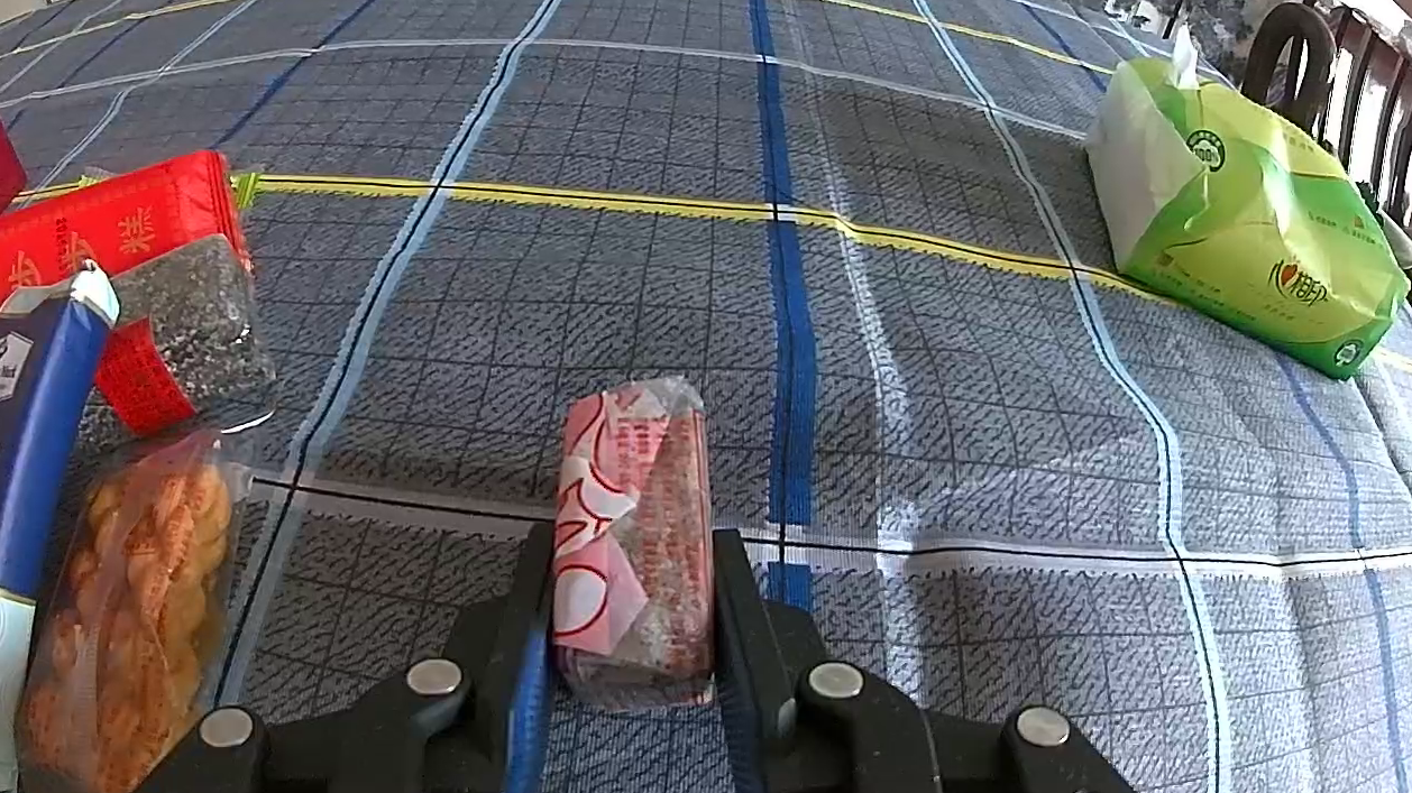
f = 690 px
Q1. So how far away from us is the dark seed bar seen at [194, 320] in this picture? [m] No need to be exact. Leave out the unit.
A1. 0.13

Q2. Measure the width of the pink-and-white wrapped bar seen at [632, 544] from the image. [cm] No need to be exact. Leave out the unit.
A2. 2

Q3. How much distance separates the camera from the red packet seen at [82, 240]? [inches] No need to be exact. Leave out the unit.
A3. 6

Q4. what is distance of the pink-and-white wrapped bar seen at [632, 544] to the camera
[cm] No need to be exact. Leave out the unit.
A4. 10

